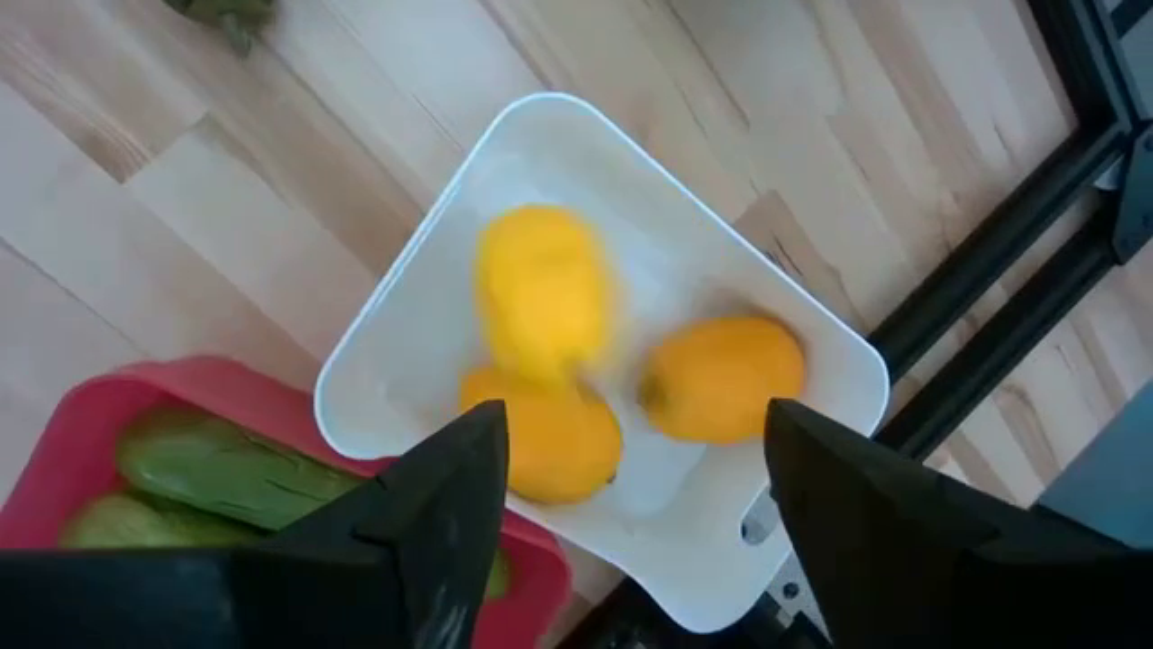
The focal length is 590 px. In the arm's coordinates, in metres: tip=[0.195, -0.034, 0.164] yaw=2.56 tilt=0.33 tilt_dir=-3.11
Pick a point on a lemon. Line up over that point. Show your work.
Lemon: at (543, 294)
Spot straight below the gripper: (510, 308)
Error right in the picture ≈ 0.000 m
Error up in the picture ≈ 0.015 m
Picture right, in the arm's axes = (cos(yaw), sin(yaw)) = (cos(2.56), sin(2.56)) = (-0.836, 0.549)
Picture up, in the arm's axes = (-sin(yaw), cos(yaw)) = (-0.549, -0.836)
Move = error right × picture right + error up × picture up = 0.000 × (-0.836, 0.549) + 0.015 × (-0.549, -0.836) = (-0.008, -0.013) m
Target = tip + move = (0.195, -0.034) + (-0.008, -0.013) = (0.187, -0.047) m
Distance to move = √((-0.008)² + (-0.013)²) = 0.015 m
Lined up already (within 0.02 m)? 0.015 < 0.02, so yes
